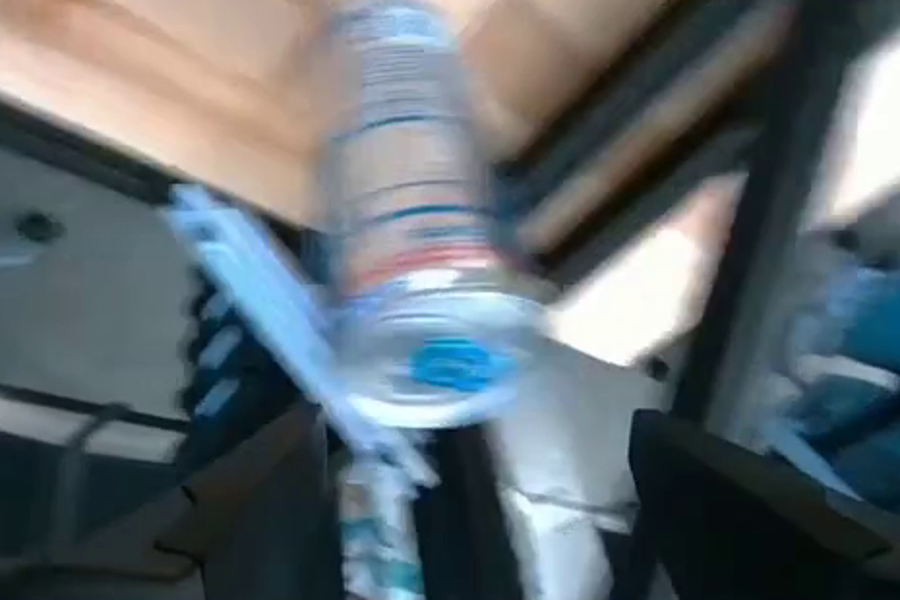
- Say the move that gets the fingers lined up with the can at (x=415, y=227).
1. left 1 inch / down 1 inch
2. left 1 inch / up 1 inch
- 2.
- If the gripper moves 1 inch in the direction it points, is it still short of the can at (x=415, y=227), or not?
1. No
2. Yes
- 2.
